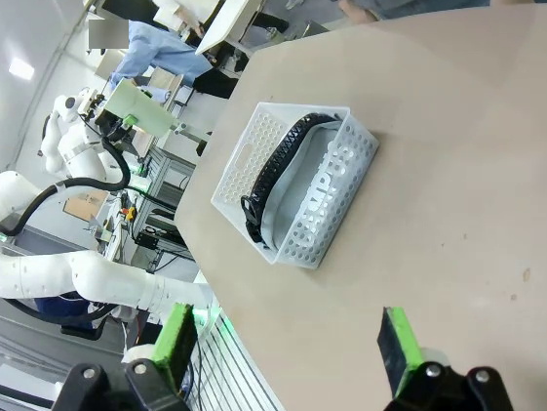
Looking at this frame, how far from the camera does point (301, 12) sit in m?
2.954

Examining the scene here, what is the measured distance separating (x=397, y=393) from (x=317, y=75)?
65.6 centimetres

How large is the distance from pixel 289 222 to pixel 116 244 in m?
2.059

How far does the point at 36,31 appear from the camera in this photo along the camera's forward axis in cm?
293.1

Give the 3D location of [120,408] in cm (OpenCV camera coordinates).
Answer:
(-4.7, 6.3, 9.0)

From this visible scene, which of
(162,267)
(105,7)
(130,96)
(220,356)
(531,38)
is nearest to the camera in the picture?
(531,38)

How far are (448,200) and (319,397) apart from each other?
10.49 inches

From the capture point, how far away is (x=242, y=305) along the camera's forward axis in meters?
0.582

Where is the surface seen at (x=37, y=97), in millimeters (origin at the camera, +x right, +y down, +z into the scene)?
(-3367, -1552, 4100)

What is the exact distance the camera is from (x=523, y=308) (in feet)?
0.768

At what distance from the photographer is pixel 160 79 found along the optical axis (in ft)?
7.615

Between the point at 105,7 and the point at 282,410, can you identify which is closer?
the point at 282,410

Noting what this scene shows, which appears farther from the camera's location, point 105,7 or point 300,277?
point 105,7

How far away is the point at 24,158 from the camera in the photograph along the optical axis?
4.462 metres

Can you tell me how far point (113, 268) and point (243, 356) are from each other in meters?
0.390

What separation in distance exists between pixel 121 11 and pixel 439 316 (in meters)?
5.796

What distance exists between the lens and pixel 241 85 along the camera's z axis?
3.369ft

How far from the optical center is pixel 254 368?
70.5 cm

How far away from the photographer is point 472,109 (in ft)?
1.134

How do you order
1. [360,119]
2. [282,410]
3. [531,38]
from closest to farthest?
[531,38]
[360,119]
[282,410]

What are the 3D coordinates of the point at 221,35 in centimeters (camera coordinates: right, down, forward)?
(-25.6, -85.2, 162.4)

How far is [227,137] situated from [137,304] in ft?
1.678

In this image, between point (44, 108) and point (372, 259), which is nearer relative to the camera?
point (372, 259)
